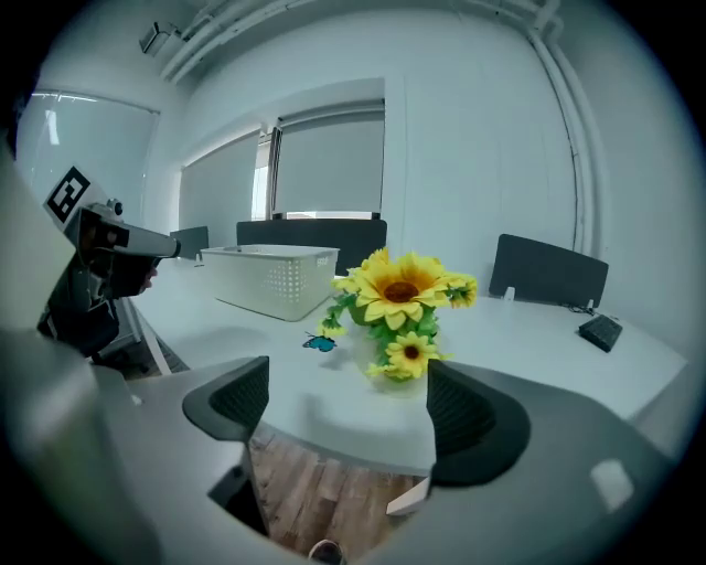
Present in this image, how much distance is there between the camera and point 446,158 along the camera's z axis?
0.550 metres

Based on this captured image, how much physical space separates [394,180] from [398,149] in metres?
0.143

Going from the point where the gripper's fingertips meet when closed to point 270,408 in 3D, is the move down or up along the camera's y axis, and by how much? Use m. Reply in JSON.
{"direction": "down", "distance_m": 0.091}

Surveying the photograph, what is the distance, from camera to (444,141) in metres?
0.532

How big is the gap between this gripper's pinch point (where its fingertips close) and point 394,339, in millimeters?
52

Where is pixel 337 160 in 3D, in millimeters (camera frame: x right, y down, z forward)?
(-77, -681, 839)

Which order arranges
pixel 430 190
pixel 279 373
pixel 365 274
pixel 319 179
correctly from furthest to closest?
pixel 319 179 > pixel 430 190 > pixel 279 373 > pixel 365 274

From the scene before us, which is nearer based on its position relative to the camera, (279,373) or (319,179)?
(279,373)

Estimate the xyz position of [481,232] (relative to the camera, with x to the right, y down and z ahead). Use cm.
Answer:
(55.3, -19.8, 58.4)

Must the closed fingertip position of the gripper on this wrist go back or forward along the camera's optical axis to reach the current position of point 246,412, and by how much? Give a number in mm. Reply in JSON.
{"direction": "back", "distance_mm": 46}

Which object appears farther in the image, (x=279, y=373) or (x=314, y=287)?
(x=314, y=287)

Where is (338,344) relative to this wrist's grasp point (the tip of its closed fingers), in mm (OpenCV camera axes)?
(-14, 61, 171)

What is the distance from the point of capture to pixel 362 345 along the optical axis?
0.911ft

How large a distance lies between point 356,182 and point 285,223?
456 millimetres

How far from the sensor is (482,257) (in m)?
0.605

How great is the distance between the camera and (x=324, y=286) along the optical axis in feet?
1.476

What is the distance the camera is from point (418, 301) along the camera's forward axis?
0.138 metres

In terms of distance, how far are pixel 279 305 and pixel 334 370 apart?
0.184m

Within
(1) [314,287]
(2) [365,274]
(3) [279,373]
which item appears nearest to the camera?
(2) [365,274]

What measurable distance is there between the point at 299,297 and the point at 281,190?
94.0 cm

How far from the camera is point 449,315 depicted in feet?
1.333

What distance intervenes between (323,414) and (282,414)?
0.145ft

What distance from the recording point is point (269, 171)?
0.959 metres

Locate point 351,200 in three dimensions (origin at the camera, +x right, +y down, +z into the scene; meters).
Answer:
(0.005, -0.438, 0.874)

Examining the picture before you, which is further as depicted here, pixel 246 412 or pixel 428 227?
pixel 428 227

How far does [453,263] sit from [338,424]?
0.711m

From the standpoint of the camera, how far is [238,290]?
358 millimetres
